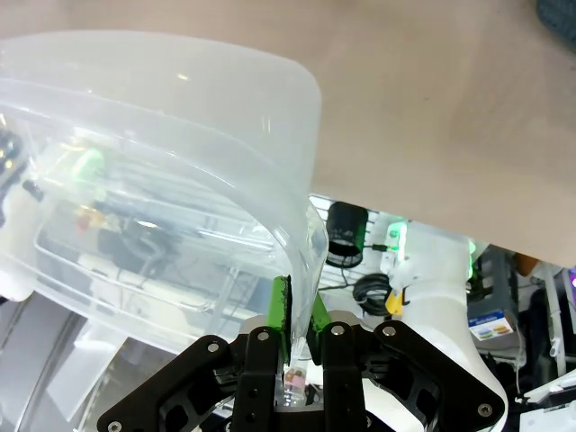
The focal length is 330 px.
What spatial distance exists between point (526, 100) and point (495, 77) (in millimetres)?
42

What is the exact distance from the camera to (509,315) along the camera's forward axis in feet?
4.248

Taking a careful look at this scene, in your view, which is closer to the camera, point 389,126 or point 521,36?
point 521,36

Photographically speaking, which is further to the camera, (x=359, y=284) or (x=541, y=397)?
(x=541, y=397)

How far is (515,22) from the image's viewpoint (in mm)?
192

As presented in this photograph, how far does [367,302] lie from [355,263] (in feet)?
0.835

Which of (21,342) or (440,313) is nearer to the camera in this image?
(440,313)

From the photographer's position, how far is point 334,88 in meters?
0.299

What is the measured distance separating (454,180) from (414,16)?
18.8 centimetres

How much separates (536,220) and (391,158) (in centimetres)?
22.0

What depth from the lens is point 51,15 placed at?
0.278 m

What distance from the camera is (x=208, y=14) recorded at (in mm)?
265

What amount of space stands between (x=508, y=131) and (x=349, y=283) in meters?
0.581

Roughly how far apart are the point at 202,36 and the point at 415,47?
20.0 centimetres

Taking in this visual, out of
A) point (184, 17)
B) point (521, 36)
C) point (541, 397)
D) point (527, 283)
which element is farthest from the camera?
point (527, 283)

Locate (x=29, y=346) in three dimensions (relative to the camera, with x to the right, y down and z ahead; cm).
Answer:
(-245.4, 116.5, 222.5)

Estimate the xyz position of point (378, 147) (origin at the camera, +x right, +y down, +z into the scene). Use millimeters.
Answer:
(97, -81, 336)

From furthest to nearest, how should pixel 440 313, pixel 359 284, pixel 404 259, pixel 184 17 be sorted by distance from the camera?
pixel 359 284
pixel 404 259
pixel 440 313
pixel 184 17

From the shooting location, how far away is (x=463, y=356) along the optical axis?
1.273 ft

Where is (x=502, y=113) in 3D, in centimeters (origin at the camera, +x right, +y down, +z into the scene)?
(21.1, -10.8, 26.1)

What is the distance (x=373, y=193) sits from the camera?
386mm

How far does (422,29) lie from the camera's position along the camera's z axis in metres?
0.230

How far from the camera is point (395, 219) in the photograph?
582 mm
